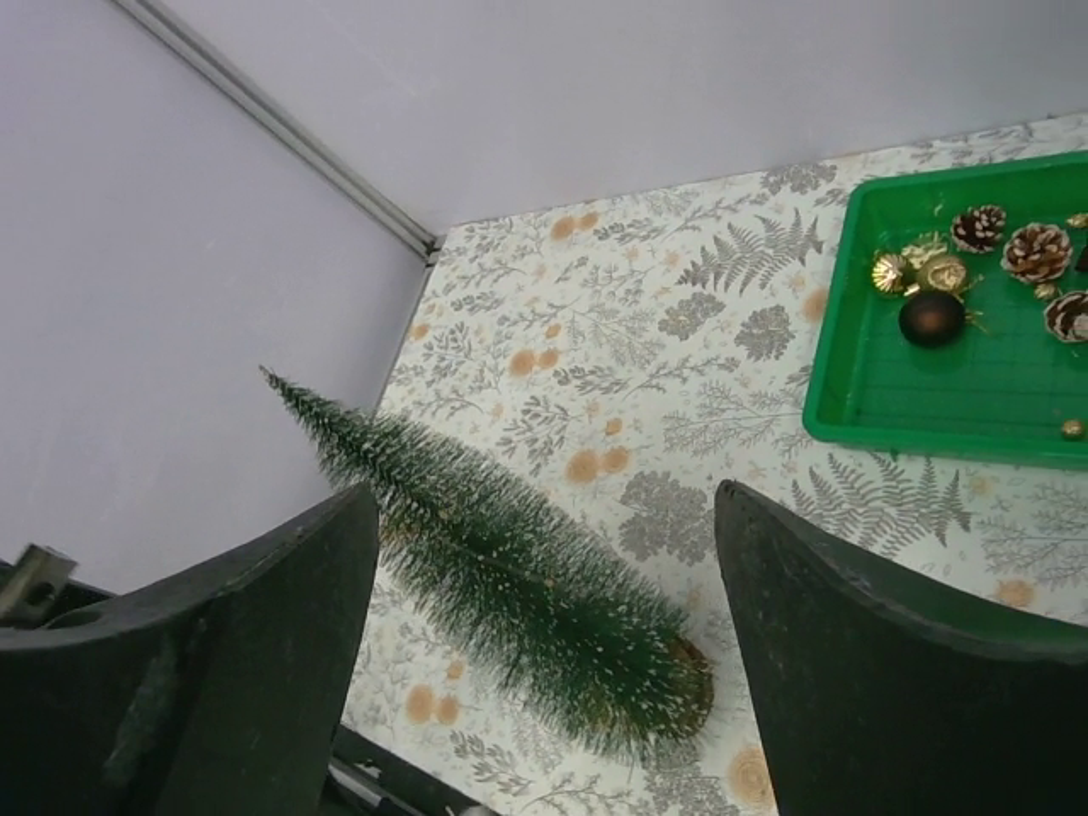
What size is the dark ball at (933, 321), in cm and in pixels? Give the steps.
True span ~ 4.5 cm
Edge pixels: (933, 291), (933, 347)
Span in the image = 347 - 291 = 56 px
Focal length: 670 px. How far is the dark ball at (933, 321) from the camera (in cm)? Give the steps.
Depth = focal length * true span / span in the image = 670 * 4.5 / 56 = 53.8 cm
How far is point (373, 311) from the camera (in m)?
1.04
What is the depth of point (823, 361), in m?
0.54
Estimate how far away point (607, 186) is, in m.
0.85
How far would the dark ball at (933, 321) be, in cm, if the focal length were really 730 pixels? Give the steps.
Depth = focal length * true span / span in the image = 730 * 4.5 / 56 = 58.7 cm
